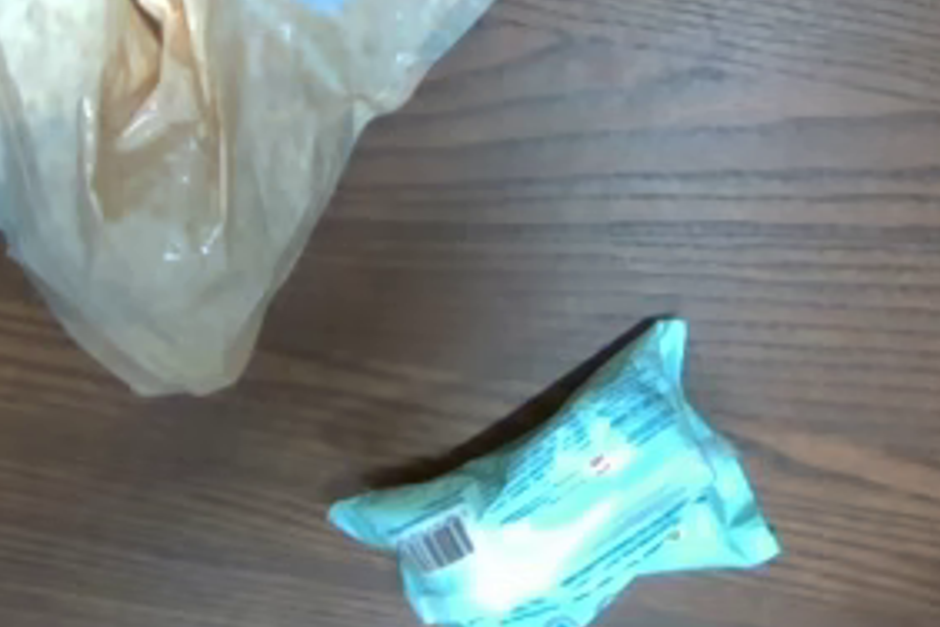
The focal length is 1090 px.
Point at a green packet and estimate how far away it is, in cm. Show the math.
Location: (611, 501)
Opposite edges: (417, 608), (718, 437)
Apparent span = √((718 − 417)² + (608 − 437)²) = 346 px
Physical span ≈ 11.2 cm
Distance = focal length × physical span / apparent span = 1090 × 11.2 / 346 = 35.3 cm
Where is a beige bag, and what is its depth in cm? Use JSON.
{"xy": [145, 125], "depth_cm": 30.7}
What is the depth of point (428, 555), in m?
0.339
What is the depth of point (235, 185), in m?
0.323
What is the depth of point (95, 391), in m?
0.369
